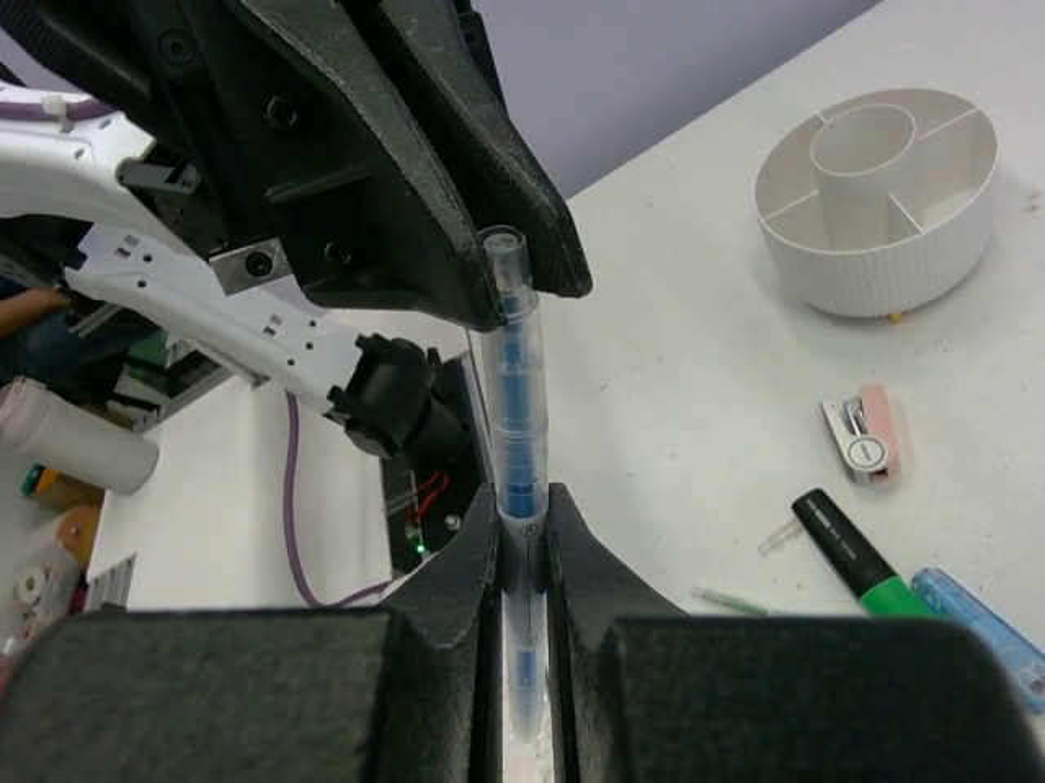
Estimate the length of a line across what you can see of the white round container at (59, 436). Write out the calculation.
Real size ≈ 8.1 cm
Opposite edges: (60, 471), (84, 411)
Apparent size = √((84 − 60)² + (471 − 411)²) = 65 px
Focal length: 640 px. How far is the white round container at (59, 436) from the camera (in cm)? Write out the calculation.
Depth = focal length × real size ÷ apparent size = 640 × 8.1 ÷ 65 = 79.8 cm
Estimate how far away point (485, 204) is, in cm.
12.0
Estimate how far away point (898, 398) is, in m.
0.436
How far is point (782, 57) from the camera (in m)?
0.696
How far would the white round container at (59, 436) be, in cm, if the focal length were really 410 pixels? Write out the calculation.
Depth = focal length × real size ÷ apparent size = 410 × 8.1 ÷ 65 = 51.1 cm
